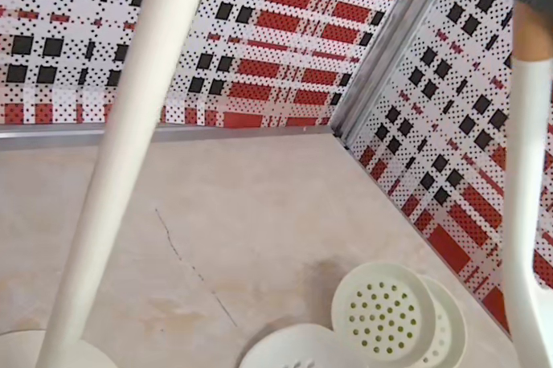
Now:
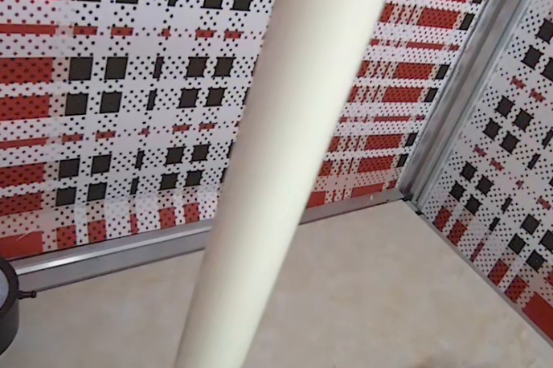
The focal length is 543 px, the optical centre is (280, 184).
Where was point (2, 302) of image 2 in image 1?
out of view
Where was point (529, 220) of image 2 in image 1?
[439, 160]
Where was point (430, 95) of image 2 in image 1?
[365, 39]
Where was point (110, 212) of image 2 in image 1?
[58, 98]
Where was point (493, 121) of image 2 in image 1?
[417, 69]
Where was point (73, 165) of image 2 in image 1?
[26, 42]
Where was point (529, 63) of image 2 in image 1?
[452, 18]
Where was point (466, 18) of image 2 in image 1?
out of view
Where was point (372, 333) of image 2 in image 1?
[289, 229]
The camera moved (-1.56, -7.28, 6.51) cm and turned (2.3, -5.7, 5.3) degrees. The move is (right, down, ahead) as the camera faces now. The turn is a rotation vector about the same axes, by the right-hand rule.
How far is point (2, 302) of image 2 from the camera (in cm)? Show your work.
Same point in image 1: out of view, so can't triangulate
Estimated depth ≈ 41.7 cm
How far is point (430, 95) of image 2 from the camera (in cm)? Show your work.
Same point in image 1: (365, 39)
Lens distortion: small, but non-square pixels can throw off triangulation
Estimated depth ≈ 74.5 cm
